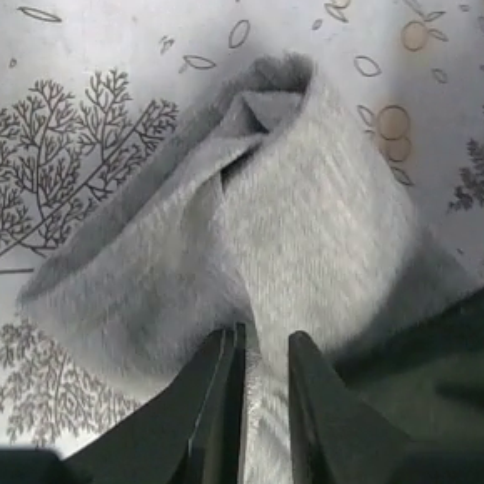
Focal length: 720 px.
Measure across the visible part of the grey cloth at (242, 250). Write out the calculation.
Physical size ≈ 7.4 cm
Opposite edges: (140, 169), (364, 348)
Size in pixels = √((364 − 140)² + (348 − 169)²) = 287 px
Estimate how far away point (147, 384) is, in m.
0.166
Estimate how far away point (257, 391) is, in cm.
17.7
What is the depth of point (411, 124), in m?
0.201
